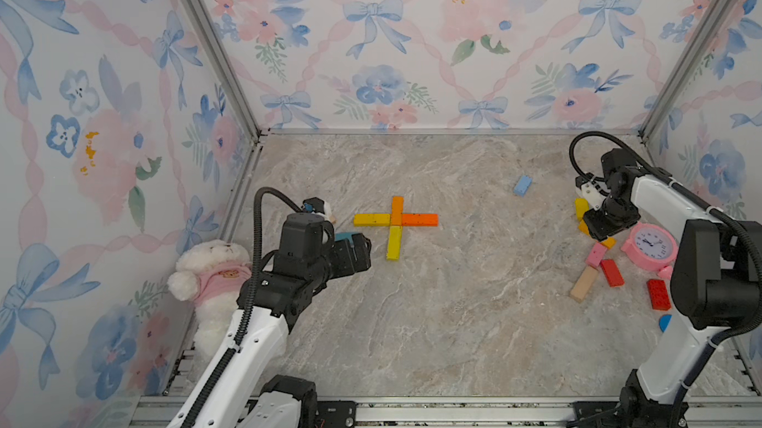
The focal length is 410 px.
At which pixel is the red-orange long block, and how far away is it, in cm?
(408, 219), 102.2 cm
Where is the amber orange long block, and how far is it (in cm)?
(398, 209), 104.8 cm
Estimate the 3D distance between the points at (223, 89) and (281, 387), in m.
0.77
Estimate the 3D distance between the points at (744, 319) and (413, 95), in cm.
88.6
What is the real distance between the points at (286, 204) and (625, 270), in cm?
76.7
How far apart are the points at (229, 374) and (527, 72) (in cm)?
95.5
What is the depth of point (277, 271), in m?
0.60
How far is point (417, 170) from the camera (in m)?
1.14
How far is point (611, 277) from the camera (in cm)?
93.4
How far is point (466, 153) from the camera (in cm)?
117.6
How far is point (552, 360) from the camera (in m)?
0.83
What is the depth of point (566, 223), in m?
1.03
